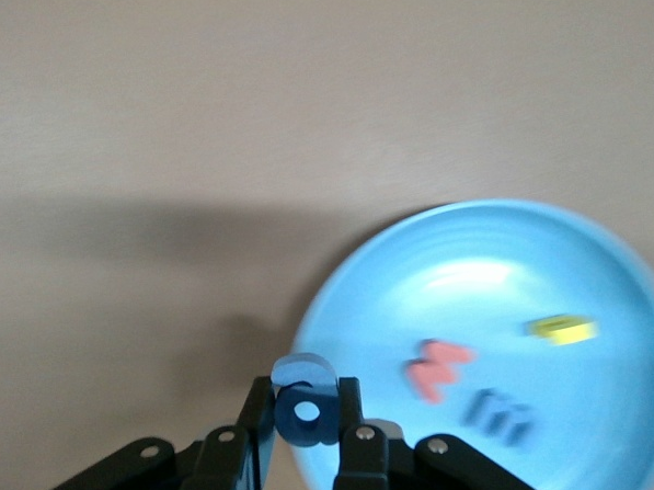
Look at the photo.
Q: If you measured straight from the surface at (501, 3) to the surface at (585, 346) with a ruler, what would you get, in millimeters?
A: About 188 millimeters, straight-line.
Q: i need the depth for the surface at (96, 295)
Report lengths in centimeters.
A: Roughly 22.8 centimeters from the viewpoint.
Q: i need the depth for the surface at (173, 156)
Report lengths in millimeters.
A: Its depth is about 223 millimeters.
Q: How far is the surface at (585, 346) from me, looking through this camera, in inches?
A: Maybe 8.9 inches.
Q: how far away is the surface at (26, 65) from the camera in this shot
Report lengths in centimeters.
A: It's roughly 21.8 centimeters from the lens.
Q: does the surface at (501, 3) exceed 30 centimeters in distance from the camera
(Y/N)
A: N.
